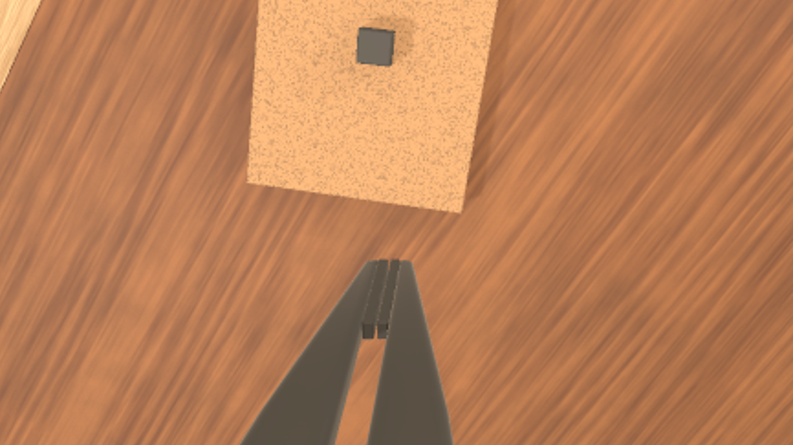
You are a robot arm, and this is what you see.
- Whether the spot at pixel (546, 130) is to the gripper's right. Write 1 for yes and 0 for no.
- 1
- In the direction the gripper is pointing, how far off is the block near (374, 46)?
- 8.3 inches
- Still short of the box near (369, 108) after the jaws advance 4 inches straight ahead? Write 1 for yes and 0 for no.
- 1
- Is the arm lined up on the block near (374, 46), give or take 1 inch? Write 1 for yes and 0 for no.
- 0
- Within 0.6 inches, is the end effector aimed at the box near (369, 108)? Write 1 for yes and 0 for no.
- 0
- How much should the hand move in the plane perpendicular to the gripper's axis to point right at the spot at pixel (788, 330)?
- 10.9 inches right; 7.0 inches down
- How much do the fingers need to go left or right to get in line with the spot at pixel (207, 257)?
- 6.2 inches left
